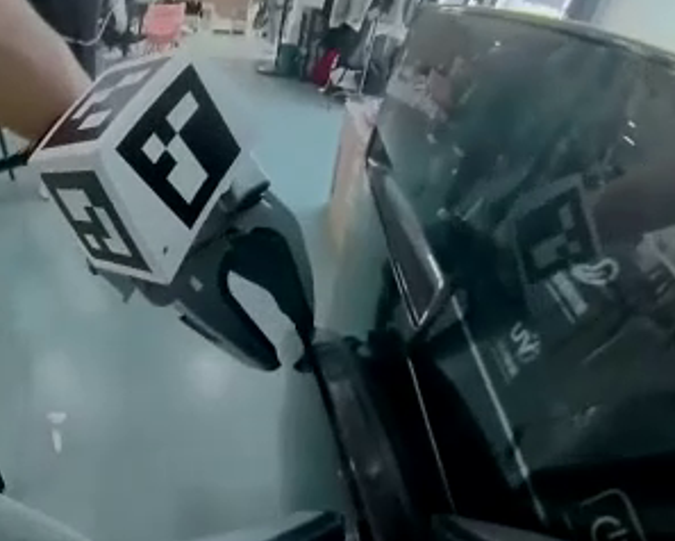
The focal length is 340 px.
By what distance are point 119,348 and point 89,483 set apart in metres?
0.388

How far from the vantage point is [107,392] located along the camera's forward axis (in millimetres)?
806

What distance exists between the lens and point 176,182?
14.4 centimetres

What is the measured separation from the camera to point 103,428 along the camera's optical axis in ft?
2.392

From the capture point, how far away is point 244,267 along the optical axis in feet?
0.882

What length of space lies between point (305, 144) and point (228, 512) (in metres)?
2.094

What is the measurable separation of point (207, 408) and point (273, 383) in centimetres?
18.9

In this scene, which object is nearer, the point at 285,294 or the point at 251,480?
the point at 285,294

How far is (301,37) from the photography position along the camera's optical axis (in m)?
3.748

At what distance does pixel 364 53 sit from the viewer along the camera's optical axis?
2.735 m

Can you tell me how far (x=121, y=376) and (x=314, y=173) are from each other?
4.678 feet

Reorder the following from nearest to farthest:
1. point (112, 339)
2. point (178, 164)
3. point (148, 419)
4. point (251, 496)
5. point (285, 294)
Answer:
point (178, 164) < point (285, 294) < point (251, 496) < point (148, 419) < point (112, 339)

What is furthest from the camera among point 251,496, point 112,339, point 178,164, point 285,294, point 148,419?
point 112,339

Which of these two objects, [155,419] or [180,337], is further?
[180,337]

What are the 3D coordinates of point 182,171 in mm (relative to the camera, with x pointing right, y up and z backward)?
(-66, 44, -146)

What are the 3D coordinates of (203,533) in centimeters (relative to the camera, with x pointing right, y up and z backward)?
(-31.2, -54.2, -58.7)

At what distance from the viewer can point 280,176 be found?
1.851m

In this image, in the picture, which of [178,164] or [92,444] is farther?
[92,444]

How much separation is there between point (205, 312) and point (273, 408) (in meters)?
0.728

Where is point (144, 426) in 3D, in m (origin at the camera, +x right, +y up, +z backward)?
(-0.495, -0.362, -0.755)

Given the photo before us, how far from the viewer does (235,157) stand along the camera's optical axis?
0.169 metres

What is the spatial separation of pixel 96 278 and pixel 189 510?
2.817 feet

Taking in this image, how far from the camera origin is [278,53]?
3.877 m
